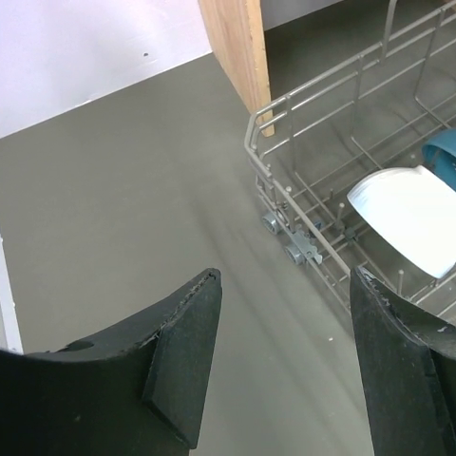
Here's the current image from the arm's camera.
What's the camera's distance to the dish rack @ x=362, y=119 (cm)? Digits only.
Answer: 52.3
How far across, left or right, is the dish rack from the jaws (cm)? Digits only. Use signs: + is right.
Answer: +11.0
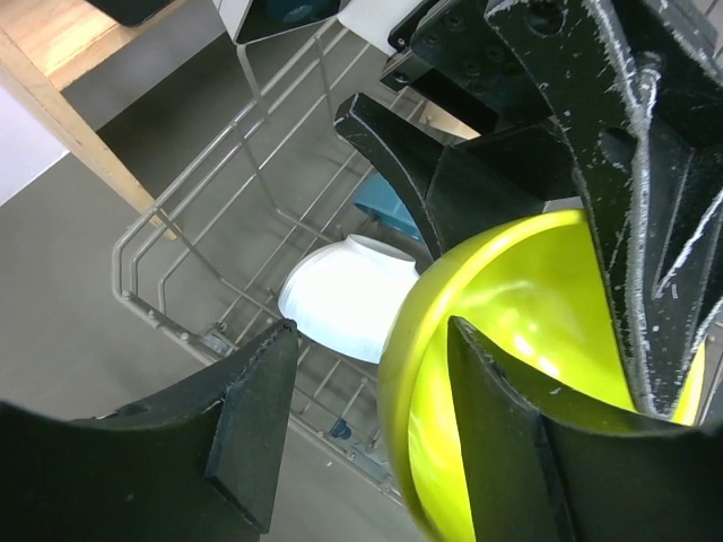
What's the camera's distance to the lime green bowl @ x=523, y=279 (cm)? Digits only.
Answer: 16.8
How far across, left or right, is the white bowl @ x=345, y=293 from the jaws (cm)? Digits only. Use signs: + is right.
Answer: -1.7
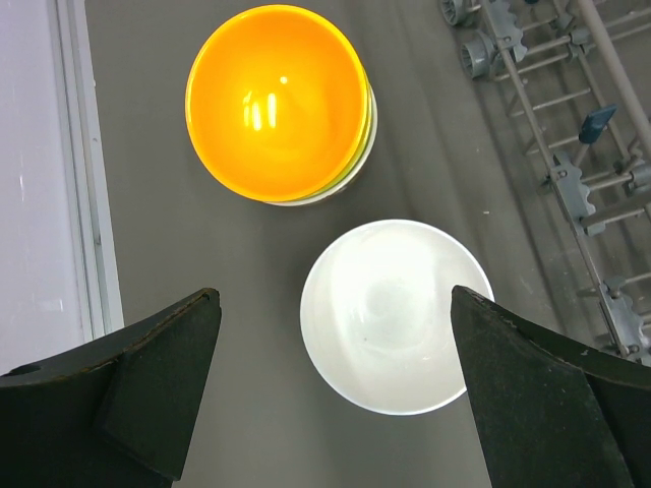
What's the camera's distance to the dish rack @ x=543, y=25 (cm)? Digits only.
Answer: 30.6
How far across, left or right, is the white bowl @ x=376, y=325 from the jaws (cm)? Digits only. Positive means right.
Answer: +3.3
